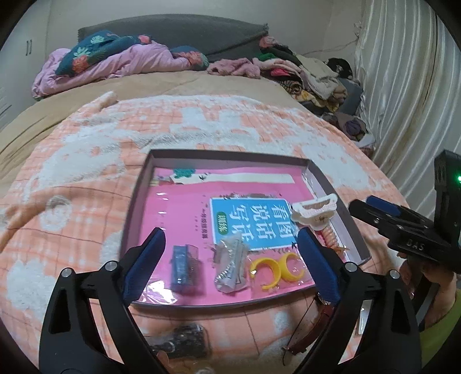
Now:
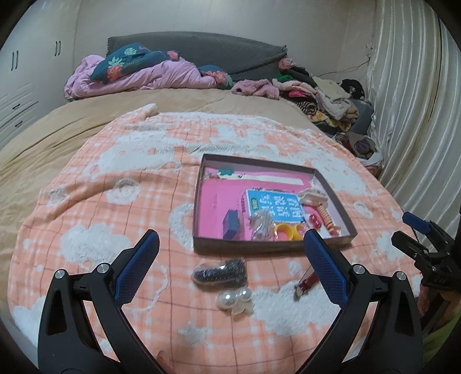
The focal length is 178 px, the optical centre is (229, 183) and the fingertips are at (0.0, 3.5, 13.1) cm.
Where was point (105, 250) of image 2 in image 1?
[38, 297]
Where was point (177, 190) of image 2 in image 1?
[113, 208]
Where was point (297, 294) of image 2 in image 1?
[285, 361]
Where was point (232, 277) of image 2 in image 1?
[183, 355]
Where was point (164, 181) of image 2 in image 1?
[97, 196]
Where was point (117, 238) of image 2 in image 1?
[48, 281]
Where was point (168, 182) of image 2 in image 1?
[102, 197]
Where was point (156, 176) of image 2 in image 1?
[86, 190]
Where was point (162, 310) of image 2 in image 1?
out of view
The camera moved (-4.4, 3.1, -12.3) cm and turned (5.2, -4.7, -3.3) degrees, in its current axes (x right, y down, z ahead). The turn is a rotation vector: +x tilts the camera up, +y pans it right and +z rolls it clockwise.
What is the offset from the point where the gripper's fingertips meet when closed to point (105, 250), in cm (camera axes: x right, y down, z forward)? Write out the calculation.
Match in image 1: (38, 297)
Lens distortion: too large to triangulate
Estimated depth: about 20.7 cm
Right of the camera: about -19.0 cm
Down from the camera: about 10.3 cm
From the fingertips = (right, down, depth) - fingertips = (-19.0, 10.3, 20.7) - (0.0, 3.5, 13.1) = (-19.0, 6.8, 7.6) cm
If I closed now, would that point be between the fingertips? no
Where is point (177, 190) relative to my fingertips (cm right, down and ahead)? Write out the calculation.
Match in image 1: (113, 208)
Lens distortion: too large to triangulate
Estimated depth: about 33.7 cm
Right of the camera: about -10.3 cm
Down from the camera: about 1.5 cm
From the fingertips = (right, down, depth) - fingertips = (-10.3, 1.5, 33.7) - (0.0, 3.5, 13.1) = (-10.3, -2.0, 20.6) cm
If I closed now, would that point be between the fingertips? no
